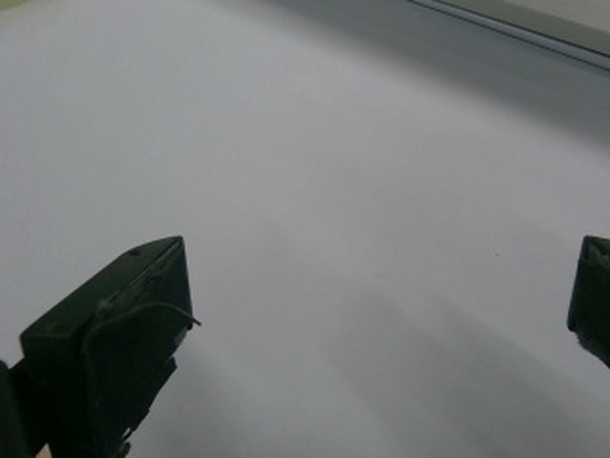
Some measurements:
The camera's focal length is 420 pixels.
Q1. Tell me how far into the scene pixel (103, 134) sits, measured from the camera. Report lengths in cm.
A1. 21.3 cm

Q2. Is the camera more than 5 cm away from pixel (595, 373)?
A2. yes

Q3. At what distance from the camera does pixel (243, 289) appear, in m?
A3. 0.152 m

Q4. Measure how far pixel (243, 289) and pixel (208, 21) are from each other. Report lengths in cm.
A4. 17.6 cm

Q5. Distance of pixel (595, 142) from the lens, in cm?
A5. 15.1 cm

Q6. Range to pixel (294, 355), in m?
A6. 0.136 m

